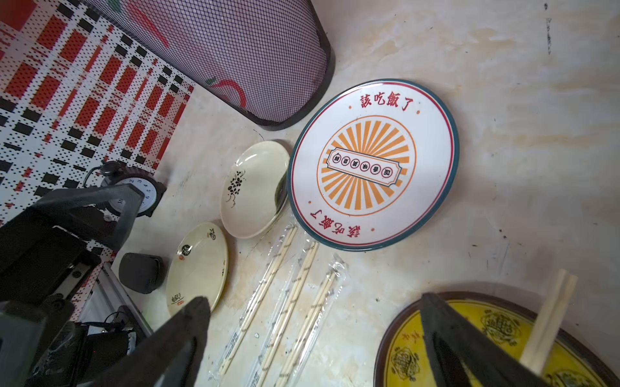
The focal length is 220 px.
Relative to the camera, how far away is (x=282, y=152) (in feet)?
1.145

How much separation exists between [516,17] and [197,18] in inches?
13.60

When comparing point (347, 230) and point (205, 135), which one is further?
point (205, 135)

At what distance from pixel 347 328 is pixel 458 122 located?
0.237 meters

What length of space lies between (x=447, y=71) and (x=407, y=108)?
0.066m

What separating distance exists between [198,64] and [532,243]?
0.384 metres

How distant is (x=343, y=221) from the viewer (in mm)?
258

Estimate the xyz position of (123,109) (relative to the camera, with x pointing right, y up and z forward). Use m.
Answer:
(-0.513, 0.205, 0.587)

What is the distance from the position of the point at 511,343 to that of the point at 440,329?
0.132 meters

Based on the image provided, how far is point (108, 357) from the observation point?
350mm

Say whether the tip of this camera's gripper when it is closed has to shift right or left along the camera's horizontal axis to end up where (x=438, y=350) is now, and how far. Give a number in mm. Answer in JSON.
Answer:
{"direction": "right", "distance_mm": 50}

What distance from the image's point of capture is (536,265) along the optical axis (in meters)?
0.172

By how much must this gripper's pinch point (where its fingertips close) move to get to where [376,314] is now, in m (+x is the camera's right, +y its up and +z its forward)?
(0.064, -0.066, 0.124)

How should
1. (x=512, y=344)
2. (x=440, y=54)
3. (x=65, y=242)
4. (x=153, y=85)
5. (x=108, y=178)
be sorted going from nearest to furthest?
(x=512, y=344) < (x=65, y=242) < (x=440, y=54) < (x=108, y=178) < (x=153, y=85)

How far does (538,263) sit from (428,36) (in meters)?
0.275

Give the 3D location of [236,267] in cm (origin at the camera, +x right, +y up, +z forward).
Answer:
(-11.7, -11.0, 33.4)

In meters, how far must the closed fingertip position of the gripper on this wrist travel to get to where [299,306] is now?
0.183

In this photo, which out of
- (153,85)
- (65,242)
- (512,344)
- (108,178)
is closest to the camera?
(512,344)

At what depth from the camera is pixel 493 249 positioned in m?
0.188

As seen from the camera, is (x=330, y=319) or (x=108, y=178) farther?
(x=108, y=178)

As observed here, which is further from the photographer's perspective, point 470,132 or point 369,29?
point 369,29

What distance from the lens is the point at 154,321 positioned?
1.313 feet

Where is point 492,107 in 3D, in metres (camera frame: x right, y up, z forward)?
(0.185, 0.079, 0.223)

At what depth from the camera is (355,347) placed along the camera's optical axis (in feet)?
0.715

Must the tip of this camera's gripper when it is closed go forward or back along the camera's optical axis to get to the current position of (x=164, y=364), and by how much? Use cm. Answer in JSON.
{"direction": "back", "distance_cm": 2.4}

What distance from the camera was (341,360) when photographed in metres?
0.219

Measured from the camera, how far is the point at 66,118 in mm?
510
